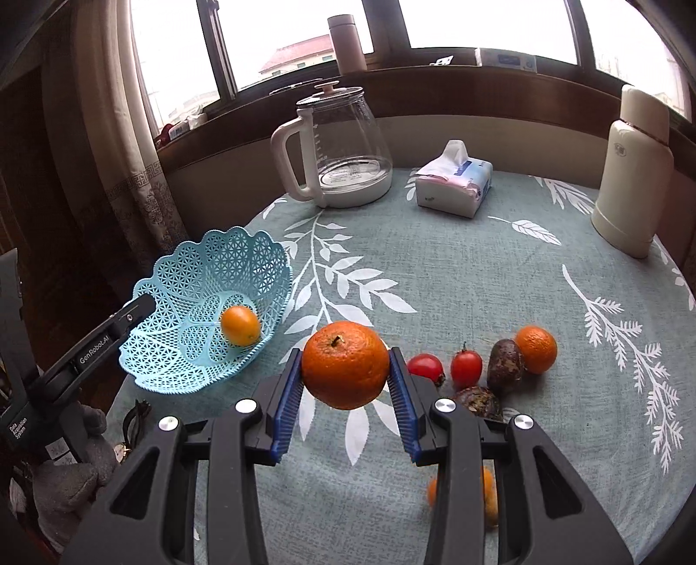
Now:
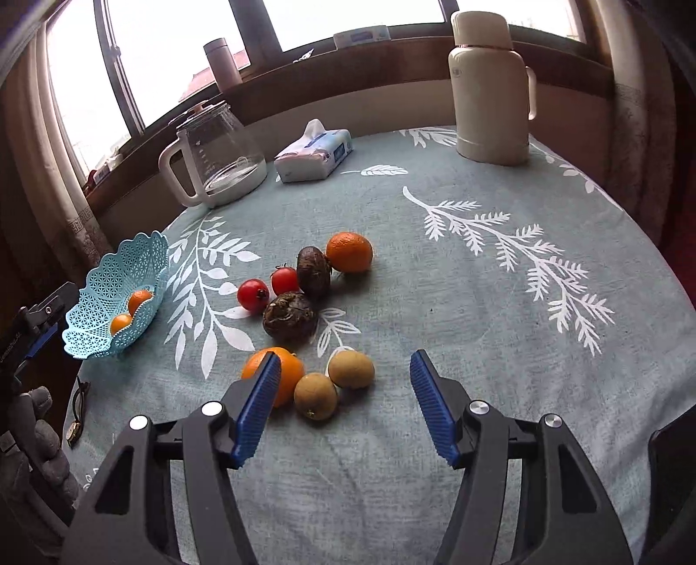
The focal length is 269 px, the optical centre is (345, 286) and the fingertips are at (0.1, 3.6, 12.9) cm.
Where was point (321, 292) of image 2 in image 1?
[508, 392]
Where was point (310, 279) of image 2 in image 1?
[510, 382]
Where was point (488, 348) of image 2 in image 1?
[615, 465]
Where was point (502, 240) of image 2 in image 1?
[637, 357]
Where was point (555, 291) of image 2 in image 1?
[660, 417]
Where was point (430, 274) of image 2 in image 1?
[590, 386]
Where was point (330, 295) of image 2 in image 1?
[511, 393]
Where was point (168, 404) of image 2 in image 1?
[297, 488]
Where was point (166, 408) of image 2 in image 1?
[293, 491]
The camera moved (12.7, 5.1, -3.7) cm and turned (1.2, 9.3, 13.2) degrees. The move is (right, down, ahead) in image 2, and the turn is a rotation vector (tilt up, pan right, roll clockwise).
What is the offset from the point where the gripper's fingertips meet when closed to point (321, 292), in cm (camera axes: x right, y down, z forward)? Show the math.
Match in image 1: (508, 392)
Lens distortion: too large to triangulate
Depth by eye ~ 21.5 cm
Right of the camera = (x - centre x) * depth / focal length = (321 - 345) * 21.5 / 269 = -1.9 cm
Down from the camera = (y - centre y) * depth / focal length = (292 - 286) * 21.5 / 269 = 0.5 cm
Offset = (right, down, depth) - fingertips = (-1.9, 0.5, 21.5) - (0.1, 3.6, 12.9) = (-2.0, -3.1, 8.6) cm
If I closed now, would that point be between the fingertips? no
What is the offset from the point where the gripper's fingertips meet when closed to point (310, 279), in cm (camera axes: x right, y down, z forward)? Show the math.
Match in image 1: (510, 382)
Lens distortion: too large to triangulate
Depth by eye ~ 20.4 cm
Right of the camera = (x - centre x) * depth / focal length = (310 - 345) * 20.4 / 269 = -2.7 cm
Down from the camera = (y - centre y) * depth / focal length = (279 - 286) * 20.4 / 269 = -0.5 cm
Offset = (right, down, depth) - fingertips = (-2.7, -0.5, 20.4) - (0.1, 3.6, 12.9) = (-2.8, -4.1, 7.5) cm
If I closed now, would that point be between the fingertips? no
